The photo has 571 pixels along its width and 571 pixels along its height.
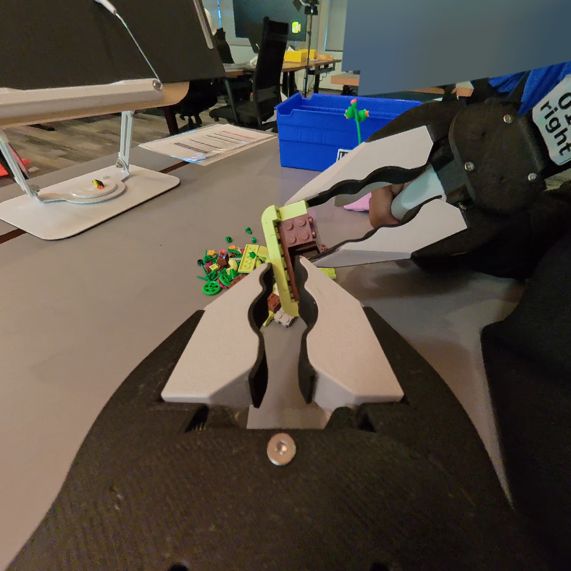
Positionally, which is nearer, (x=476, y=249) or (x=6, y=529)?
(x=6, y=529)

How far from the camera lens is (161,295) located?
24.3cm

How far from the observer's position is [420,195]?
0.566ft

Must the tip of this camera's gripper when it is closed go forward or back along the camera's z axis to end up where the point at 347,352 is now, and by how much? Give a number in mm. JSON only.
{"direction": "back", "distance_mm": 76}

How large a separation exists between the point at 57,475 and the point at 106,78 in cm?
38.4

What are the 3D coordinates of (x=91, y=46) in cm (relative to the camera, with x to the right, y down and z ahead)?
(-21.5, -26.4, 26.5)

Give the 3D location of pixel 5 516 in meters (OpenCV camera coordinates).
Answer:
(-0.151, 0.125, 0.129)

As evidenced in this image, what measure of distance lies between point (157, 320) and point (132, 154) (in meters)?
0.494

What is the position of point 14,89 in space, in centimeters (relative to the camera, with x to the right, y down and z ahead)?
(-25.3, -18.3, 22.3)

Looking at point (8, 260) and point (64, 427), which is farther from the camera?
point (8, 260)

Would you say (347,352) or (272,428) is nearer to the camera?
(347,352)

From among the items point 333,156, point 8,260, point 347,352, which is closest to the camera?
point 347,352

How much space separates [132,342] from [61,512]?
18.5 centimetres

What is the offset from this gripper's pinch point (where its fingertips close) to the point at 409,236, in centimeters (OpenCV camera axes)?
(7.6, -1.6, -0.6)

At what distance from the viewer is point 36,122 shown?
0.250 m

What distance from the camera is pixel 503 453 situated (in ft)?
0.509

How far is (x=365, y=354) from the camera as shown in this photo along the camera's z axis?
0.076 metres

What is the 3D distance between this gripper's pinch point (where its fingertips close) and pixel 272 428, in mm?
113

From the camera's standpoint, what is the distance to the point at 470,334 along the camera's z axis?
0.225 metres

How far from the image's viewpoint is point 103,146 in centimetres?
266.5

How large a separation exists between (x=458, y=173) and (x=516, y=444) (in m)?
0.173

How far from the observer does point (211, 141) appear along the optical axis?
61.3cm

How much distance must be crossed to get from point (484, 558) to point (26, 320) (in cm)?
32.1

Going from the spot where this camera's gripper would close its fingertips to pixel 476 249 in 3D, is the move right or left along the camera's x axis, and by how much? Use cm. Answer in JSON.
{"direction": "right", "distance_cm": 20.7}

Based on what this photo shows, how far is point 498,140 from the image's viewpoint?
0.490 feet

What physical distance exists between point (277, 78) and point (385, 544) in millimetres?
2758

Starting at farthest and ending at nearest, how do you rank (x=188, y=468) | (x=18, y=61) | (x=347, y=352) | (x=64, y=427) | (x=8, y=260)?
1. (x=8, y=260)
2. (x=18, y=61)
3. (x=64, y=427)
4. (x=347, y=352)
5. (x=188, y=468)
